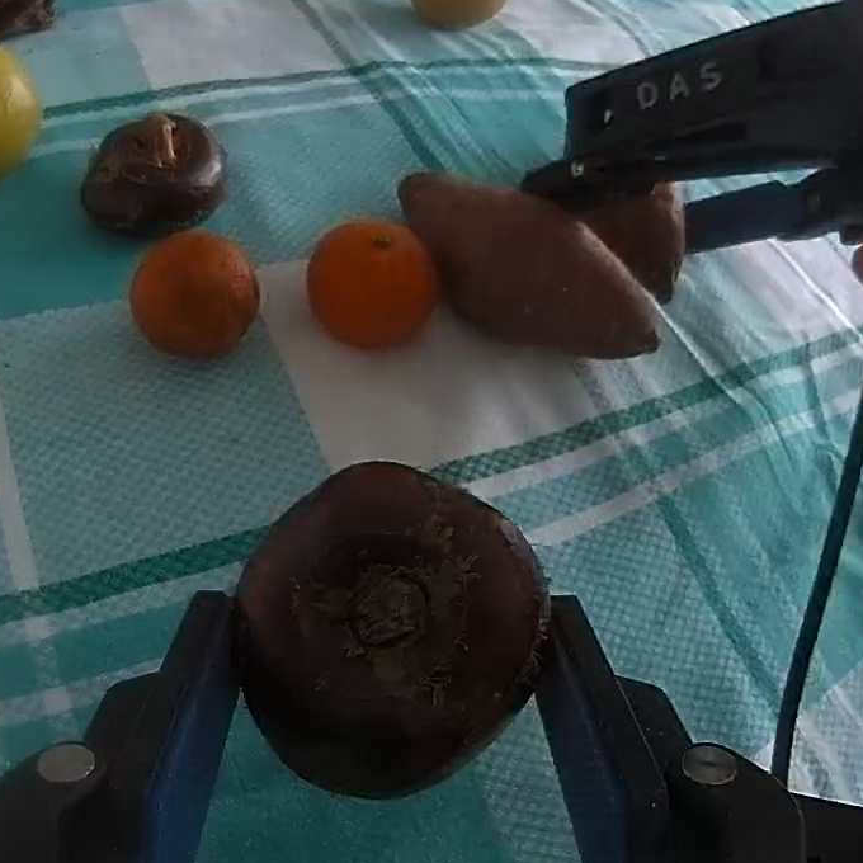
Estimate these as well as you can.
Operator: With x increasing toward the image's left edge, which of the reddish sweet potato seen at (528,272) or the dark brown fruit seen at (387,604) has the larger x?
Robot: The dark brown fruit.
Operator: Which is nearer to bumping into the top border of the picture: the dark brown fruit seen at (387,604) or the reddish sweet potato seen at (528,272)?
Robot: The reddish sweet potato.
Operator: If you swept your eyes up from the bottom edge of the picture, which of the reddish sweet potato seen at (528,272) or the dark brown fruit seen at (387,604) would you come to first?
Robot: The dark brown fruit.
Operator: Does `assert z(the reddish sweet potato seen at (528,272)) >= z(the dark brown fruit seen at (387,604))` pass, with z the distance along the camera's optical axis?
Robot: Yes.
